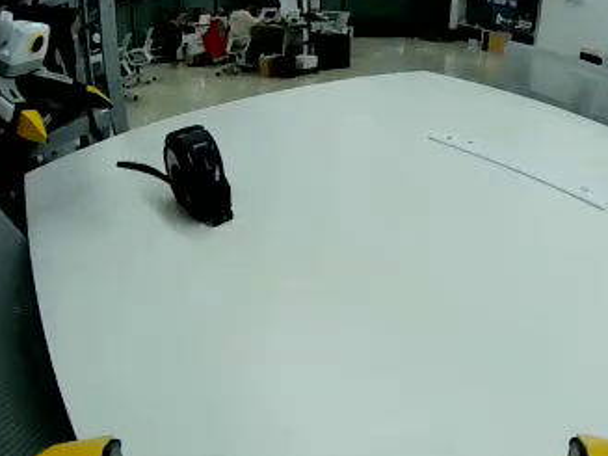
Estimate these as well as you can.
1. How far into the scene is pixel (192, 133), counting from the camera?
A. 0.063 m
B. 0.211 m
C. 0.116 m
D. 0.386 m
D
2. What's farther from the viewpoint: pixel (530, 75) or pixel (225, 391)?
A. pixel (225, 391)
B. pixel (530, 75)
B
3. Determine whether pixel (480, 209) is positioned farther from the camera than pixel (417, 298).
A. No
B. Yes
B
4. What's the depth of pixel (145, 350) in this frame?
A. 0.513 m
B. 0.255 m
B
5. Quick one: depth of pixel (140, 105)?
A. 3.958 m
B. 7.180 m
A
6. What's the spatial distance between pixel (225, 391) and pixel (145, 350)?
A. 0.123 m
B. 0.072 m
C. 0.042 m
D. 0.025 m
B
